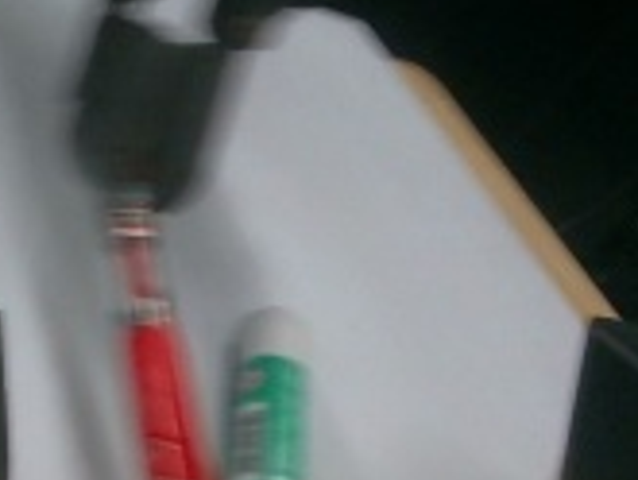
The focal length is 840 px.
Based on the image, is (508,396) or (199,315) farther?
(508,396)

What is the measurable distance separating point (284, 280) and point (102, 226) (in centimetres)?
8.6

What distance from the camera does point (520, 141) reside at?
1.613m

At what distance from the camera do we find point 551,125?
1.578 metres

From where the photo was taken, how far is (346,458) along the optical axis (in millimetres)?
313

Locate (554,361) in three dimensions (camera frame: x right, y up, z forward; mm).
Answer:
(123, -66, 461)

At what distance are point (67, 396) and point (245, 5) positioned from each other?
133 mm

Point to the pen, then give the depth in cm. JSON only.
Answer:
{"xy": [160, 416], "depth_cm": 15.9}

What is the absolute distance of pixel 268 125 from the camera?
0.458m

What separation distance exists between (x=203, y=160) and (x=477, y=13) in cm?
148.2

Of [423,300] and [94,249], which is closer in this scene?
[94,249]

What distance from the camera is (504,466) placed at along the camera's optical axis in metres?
0.368

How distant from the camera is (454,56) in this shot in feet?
5.366

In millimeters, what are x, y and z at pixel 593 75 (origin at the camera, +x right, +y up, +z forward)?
(455, 272, 1525)

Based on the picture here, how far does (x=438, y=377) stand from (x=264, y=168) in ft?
0.435

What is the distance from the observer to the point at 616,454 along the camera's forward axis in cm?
9.1

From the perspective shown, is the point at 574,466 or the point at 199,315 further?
the point at 199,315

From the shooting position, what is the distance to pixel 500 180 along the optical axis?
2.150 ft
